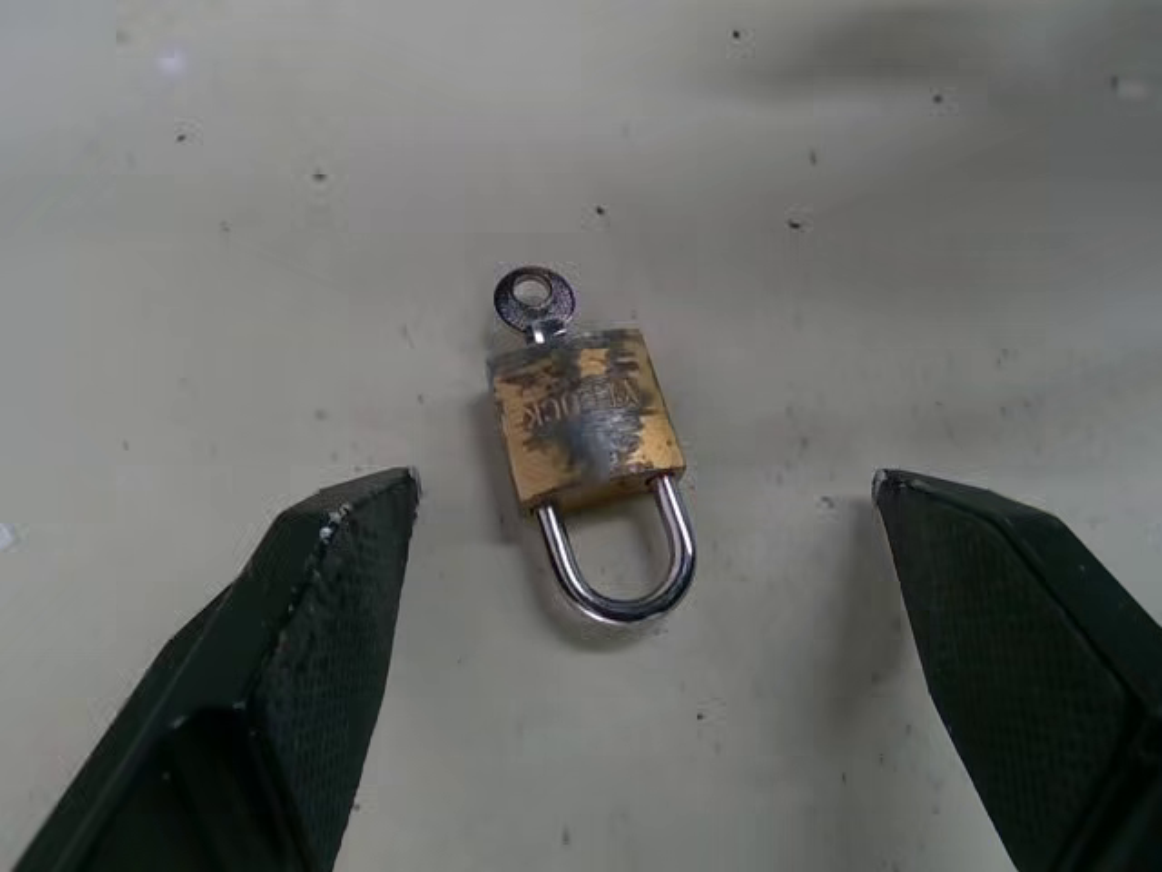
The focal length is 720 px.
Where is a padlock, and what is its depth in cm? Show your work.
Position in the image: (587, 427)
Edge pixels: (510, 468), (668, 416)
Size in pixels = √((668 - 510)² + (468 - 416)²) = 166 px
Real size ≈ 2.4 cm
Distance = focal length · real size / size in pixels = 720 · 2.4 / 166 = 10.4 cm
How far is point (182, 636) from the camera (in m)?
0.06
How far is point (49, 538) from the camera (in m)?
0.11
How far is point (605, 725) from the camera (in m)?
0.10
